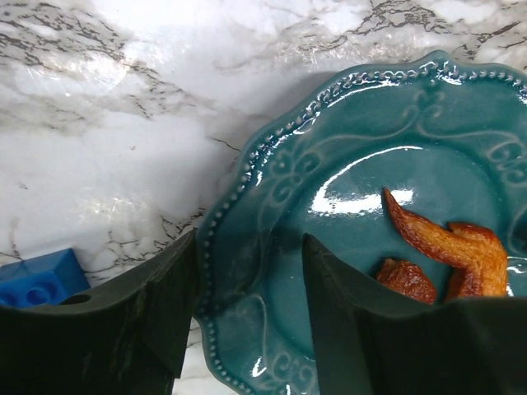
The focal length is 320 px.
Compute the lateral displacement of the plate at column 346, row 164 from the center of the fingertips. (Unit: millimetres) 42 mm right
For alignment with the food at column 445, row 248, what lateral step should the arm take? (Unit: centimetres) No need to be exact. 9 cm right
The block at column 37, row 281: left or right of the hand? Left
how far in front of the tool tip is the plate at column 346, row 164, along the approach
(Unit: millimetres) 24 mm
